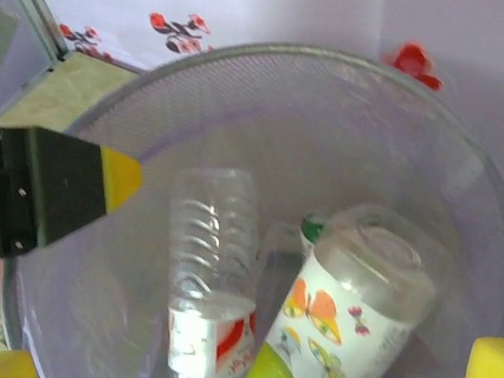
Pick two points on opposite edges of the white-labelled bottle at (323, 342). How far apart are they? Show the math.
Actual size: about 7.2 cm
Edges: (276, 317), (382, 374)
Size in pixels = sqrt((382 - 276)^2 + (374 - 317)^2) = 120 px
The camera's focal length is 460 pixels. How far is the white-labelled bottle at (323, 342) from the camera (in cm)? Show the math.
Distance = focal length * actual size / size in pixels = 460 * 7.2 / 120 = 27.6 cm
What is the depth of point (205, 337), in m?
0.334
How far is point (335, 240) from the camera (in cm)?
27.1
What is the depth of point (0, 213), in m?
0.217
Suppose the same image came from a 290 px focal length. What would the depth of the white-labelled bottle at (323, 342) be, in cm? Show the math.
Distance = focal length * actual size / size in pixels = 290 * 7.2 / 120 = 17.4 cm
